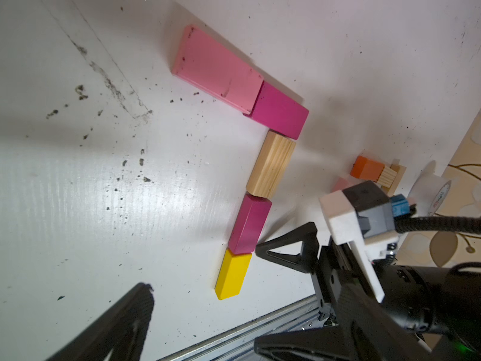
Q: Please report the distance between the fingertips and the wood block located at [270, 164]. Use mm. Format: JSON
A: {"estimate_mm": 120}
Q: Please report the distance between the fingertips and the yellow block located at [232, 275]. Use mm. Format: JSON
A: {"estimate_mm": 144}
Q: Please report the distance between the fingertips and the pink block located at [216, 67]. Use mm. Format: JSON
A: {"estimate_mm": 127}
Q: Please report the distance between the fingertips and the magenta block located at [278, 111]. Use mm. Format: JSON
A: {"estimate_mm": 134}
